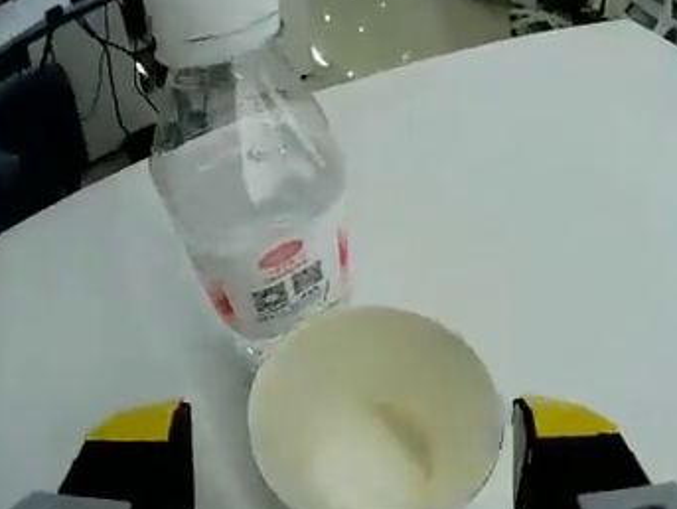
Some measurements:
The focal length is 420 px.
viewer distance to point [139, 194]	28.6 centimetres
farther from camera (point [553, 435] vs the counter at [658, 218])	the counter at [658, 218]
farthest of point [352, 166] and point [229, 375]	point [352, 166]
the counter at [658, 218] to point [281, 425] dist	30.1 centimetres
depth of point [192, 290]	23.0 centimetres
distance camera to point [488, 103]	34.4 centimetres
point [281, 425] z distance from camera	10.4 centimetres
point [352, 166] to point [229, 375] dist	16.8 centimetres
